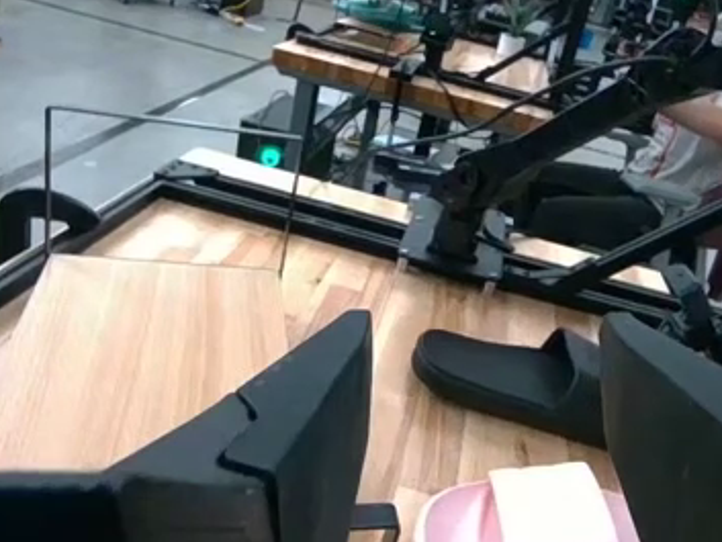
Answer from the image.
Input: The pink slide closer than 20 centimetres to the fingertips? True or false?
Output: false
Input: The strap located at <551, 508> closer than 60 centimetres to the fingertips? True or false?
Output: true
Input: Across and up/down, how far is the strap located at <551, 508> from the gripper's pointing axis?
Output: right 6.4 centimetres, down 26.1 centimetres
